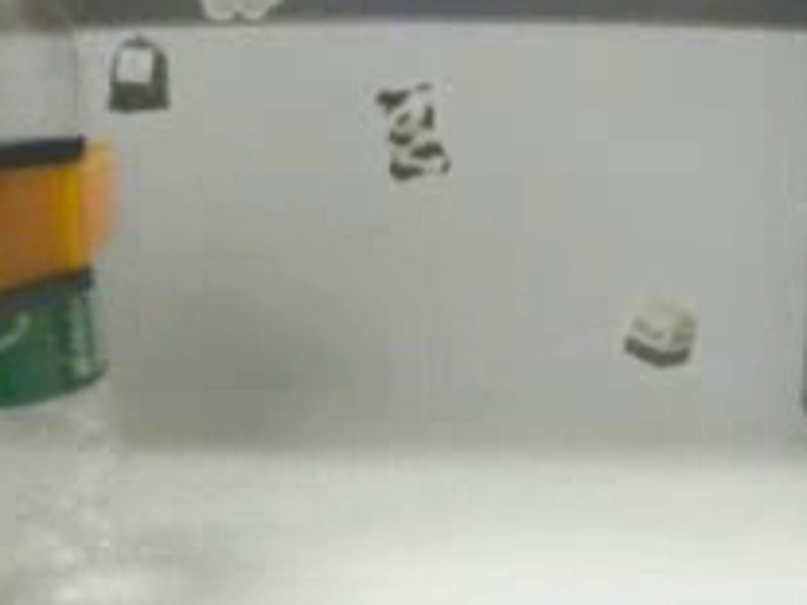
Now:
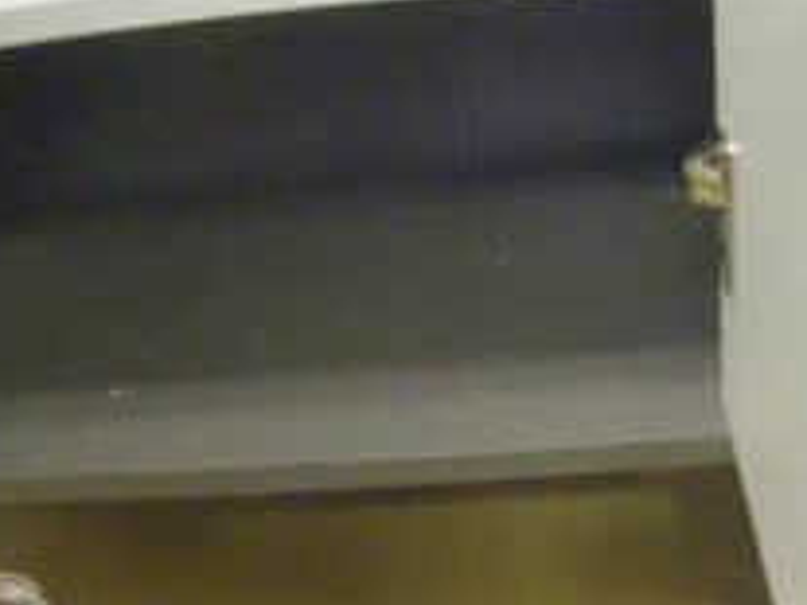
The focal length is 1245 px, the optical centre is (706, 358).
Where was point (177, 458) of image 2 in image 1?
out of view
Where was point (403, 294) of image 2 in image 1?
out of view
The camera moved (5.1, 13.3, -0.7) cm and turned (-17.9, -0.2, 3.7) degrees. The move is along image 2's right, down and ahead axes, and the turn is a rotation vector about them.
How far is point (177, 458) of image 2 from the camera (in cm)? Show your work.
In image 1: out of view, so can't triangulate
Estimated depth ~ 52.5 cm
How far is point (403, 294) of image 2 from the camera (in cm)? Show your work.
In image 1: out of view, so can't triangulate
Estimated depth ~ 62.5 cm
